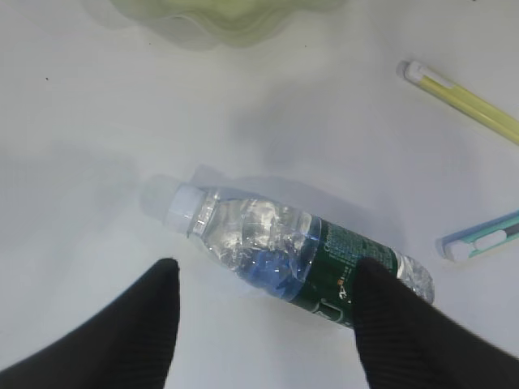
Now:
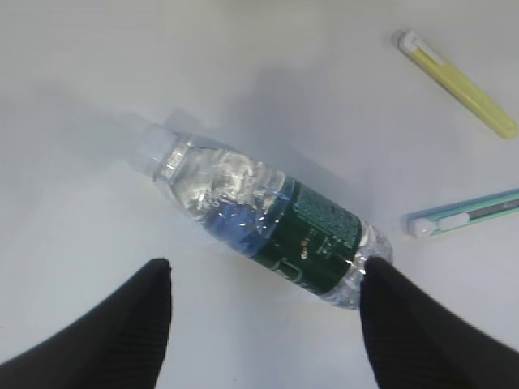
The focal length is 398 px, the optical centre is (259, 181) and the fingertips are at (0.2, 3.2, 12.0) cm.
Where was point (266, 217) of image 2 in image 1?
[299, 260]
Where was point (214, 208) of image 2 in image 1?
[247, 258]
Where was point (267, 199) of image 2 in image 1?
[297, 242]
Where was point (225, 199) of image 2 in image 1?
[257, 247]
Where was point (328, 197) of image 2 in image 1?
[357, 232]
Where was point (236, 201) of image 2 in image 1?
[267, 248]
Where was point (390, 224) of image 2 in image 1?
[425, 251]
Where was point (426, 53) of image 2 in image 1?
[433, 79]
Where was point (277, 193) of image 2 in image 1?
[306, 234]
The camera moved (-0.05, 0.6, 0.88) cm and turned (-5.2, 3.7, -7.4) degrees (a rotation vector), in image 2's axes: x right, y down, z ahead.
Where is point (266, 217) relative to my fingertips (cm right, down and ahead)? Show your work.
In image 1: (299, 260)
Lens distortion: small
Without the rotation = (299, 260) rotated by (5.2, -3.7, 7.4) degrees = (265, 226)
Disparity in y = 226 - 217 = 9 px, too small to triangulate
Depth by eye ~ 24.0 cm
Right of the camera = (x - centre x) * depth / focal length = (266 - 259) * 24.0 / 398 = 0.4 cm
Down from the camera = (y - centre y) * depth / focal length = (217 - 181) * 24.0 / 398 = 2.2 cm
Offset = (right, down, depth) - fingertips = (0.4, 2.2, 24.0) - (0.2, 3.2, 12.0) = (0.2, -1.0, 12.0) cm
Would the fingertips close on that exact spot? no
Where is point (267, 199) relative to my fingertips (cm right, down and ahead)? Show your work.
In image 1: (297, 242)
Lens distortion: small
Without the rotation = (297, 242) rotated by (5.2, -3.7, 7.4) degrees = (265, 208)
Disparity in y = 208 - 199 = 9 px, too small to triangulate
Depth by eye ~ 24.3 cm
Right of the camera = (x - centre x) * depth / focal length = (267 - 259) * 24.3 / 398 = 0.5 cm
Down from the camera = (y - centre y) * depth / focal length = (199 - 181) * 24.3 / 398 = 1.1 cm
Offset = (right, down, depth) - fingertips = (0.5, 1.1, 24.3) - (0.2, 3.2, 12.0) = (0.3, -2.1, 12.3) cm
Would the fingertips close on that exact spot? no
